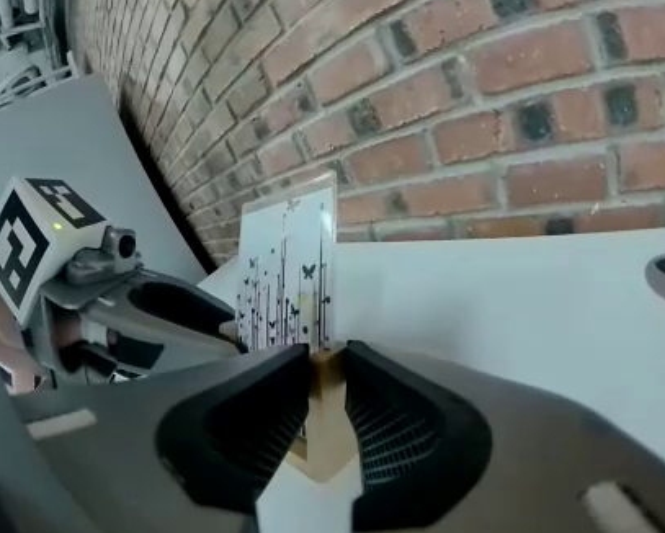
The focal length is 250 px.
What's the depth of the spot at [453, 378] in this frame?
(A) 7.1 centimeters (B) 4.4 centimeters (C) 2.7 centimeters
A

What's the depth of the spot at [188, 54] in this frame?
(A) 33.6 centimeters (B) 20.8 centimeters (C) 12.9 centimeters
A

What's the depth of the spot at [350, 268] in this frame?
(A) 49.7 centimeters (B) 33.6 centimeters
B

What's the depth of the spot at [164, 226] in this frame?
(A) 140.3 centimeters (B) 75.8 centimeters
B

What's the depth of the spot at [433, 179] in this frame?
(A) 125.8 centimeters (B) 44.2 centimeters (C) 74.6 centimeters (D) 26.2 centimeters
D

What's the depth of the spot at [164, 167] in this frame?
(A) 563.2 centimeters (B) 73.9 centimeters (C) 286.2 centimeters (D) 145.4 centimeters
B

